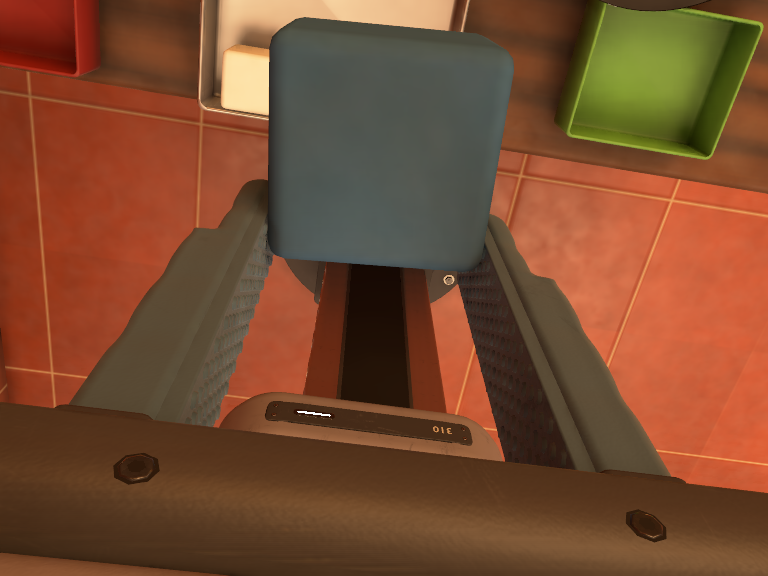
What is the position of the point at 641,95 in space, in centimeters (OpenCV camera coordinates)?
(24.5, -18.3, 61.0)

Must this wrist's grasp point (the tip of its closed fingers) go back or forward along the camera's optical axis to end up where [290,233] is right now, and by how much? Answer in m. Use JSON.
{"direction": "back", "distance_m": 0.037}

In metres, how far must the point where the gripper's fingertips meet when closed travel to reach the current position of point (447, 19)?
0.437

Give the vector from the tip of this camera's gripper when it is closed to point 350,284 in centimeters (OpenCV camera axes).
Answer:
(-6.2, 1.1, 105.6)

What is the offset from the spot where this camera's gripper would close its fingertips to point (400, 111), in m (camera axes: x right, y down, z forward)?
(0.008, -0.025, -0.051)

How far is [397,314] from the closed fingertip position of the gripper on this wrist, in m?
0.981

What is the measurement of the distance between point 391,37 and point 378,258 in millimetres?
56

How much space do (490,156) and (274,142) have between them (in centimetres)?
5.5

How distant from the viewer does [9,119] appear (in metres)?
1.387

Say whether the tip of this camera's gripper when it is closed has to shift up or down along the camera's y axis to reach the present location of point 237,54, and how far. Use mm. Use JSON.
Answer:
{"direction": "up", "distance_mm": 180}

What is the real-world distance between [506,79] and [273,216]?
0.224 ft

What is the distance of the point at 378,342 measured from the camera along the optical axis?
3.567 feet

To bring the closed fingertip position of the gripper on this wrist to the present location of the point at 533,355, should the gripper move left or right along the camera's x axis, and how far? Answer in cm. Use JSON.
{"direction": "right", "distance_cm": 3.4}

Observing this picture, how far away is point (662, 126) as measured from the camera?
624 mm

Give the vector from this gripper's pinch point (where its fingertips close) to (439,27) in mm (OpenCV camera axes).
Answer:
(54, -218, 373)

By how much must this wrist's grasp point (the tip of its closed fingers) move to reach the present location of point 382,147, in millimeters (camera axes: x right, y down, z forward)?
(4, -17, -47)

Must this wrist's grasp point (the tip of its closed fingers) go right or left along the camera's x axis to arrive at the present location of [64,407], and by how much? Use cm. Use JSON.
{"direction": "left", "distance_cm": 4.1}

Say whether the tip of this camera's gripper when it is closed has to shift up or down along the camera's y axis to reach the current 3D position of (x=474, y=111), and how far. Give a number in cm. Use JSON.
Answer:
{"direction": "up", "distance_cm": 2.5}

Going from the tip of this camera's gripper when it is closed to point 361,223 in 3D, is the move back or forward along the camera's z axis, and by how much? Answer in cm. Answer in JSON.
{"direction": "back", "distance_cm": 3.8}

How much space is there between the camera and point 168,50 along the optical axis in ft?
1.942
